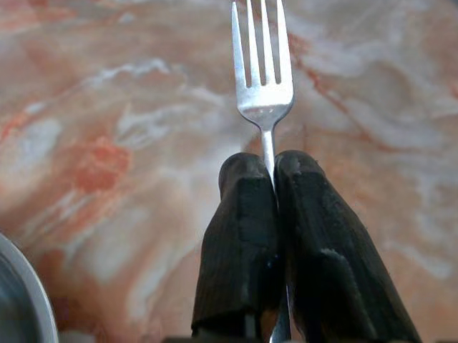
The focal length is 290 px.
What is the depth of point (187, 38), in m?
0.271
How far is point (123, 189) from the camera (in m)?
0.174
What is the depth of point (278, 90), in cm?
11.5
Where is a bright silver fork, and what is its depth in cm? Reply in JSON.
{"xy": [262, 103], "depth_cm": 11.4}
